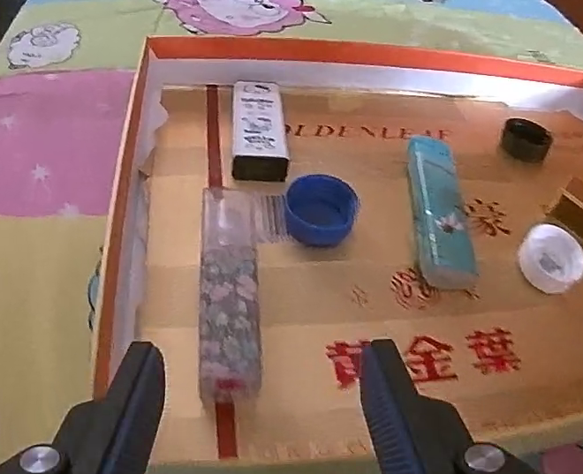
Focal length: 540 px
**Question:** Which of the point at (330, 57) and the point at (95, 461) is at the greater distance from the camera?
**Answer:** The point at (330, 57)

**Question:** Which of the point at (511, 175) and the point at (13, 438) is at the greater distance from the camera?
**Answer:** The point at (511, 175)

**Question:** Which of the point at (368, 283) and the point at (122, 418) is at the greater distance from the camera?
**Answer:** The point at (368, 283)

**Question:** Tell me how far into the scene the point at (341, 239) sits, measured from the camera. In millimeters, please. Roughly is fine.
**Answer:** 221 mm

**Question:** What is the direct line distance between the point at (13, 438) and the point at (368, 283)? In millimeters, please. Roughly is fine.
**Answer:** 143 mm

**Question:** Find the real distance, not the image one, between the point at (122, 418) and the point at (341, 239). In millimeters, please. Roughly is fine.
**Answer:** 144 mm

